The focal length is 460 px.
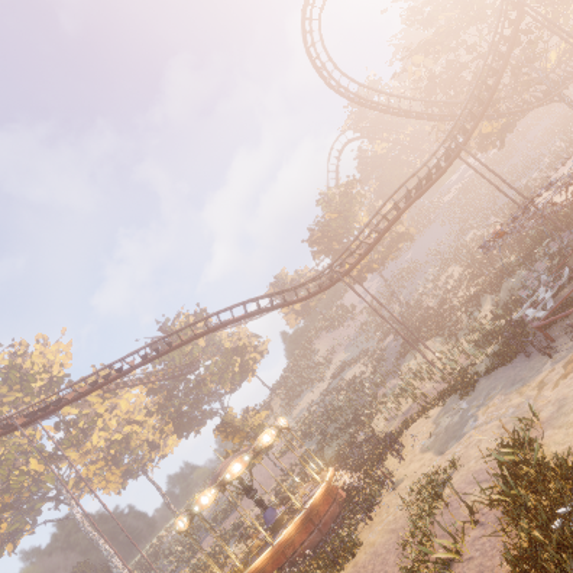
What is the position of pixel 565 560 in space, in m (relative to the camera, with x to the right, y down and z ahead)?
(4.38, 4.33, 7.32)

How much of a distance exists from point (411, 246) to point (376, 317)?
75.7 feet

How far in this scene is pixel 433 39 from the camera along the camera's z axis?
36.0 m

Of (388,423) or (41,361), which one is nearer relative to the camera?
(388,423)

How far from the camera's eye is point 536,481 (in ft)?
32.4

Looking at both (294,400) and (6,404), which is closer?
(6,404)

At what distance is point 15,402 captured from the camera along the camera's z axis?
165 feet

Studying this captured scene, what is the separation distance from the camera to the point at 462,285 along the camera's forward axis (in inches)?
1693

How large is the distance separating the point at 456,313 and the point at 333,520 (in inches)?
825

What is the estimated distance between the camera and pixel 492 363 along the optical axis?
20.4m

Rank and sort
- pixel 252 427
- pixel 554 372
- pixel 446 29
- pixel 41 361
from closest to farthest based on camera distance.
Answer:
1. pixel 554 372
2. pixel 446 29
3. pixel 252 427
4. pixel 41 361

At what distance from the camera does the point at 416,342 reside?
3972 centimetres

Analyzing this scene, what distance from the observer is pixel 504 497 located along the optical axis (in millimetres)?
10414

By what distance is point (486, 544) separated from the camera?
31.5 ft

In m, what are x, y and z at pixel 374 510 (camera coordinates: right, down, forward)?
(3.25, 8.33, 17.17)

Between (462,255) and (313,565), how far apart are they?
4009 centimetres

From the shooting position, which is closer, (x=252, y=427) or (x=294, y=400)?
(x=252, y=427)

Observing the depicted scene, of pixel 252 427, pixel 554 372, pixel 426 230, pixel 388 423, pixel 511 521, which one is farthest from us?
pixel 426 230

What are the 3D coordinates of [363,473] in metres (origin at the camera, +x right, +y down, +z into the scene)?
(3.84, 9.33, 22.95)

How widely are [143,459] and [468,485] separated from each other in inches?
2154

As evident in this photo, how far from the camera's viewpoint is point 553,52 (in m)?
40.8

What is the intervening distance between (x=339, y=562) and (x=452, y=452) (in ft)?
17.4

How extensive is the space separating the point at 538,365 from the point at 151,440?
53.3m
